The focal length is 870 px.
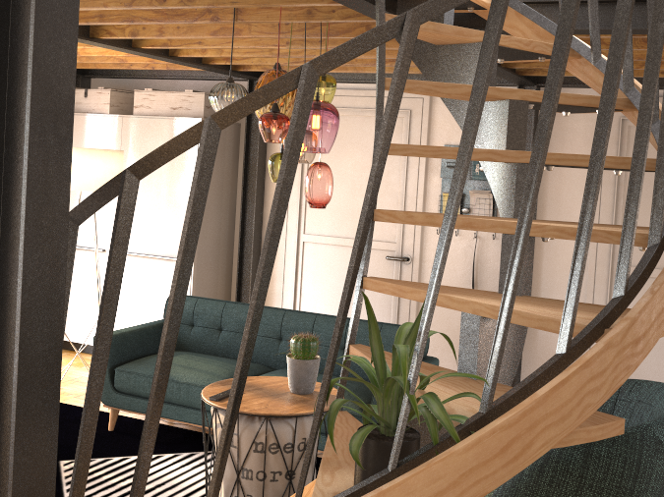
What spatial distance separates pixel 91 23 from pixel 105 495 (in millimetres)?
2430

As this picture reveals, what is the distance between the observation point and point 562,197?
6.12 m

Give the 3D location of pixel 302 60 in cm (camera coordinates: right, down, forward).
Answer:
(-20, -129, 594)

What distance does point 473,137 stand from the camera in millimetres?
1964

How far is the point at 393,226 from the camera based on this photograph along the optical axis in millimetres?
6684

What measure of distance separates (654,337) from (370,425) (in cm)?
78

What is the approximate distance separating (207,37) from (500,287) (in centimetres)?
280

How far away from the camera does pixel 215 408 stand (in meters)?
3.95

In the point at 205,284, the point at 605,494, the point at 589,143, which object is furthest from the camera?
the point at 205,284

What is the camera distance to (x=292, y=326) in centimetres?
547

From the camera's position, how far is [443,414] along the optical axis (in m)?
2.01

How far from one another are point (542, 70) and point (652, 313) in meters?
3.69

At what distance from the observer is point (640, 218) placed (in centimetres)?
589

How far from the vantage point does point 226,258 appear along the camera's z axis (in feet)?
23.8

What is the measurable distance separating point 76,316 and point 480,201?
348 cm

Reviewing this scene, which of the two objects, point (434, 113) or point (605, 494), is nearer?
point (605, 494)

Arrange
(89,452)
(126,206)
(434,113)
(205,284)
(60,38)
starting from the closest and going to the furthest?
(60,38) → (126,206) → (89,452) → (434,113) → (205,284)

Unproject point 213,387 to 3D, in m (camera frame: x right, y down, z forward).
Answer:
(-0.56, 0.66, 4.25)

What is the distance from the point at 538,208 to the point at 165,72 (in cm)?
337

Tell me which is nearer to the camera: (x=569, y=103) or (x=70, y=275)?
(x=70, y=275)

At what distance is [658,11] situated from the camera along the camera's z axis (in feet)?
7.48

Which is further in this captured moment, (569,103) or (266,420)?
(266,420)

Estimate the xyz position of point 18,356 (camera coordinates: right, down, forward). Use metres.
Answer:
(-0.67, 0.23, 1.90)
